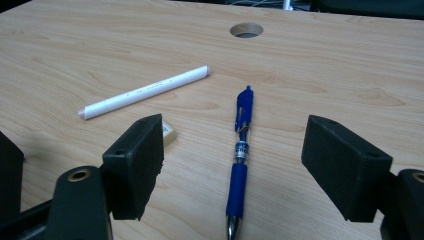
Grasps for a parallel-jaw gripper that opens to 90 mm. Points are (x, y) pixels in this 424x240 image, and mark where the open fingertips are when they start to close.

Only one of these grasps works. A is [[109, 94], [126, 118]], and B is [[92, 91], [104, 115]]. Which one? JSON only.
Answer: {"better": "A", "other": "off_balance"}

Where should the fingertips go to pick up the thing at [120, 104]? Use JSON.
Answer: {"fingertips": [[148, 81], [163, 106]]}

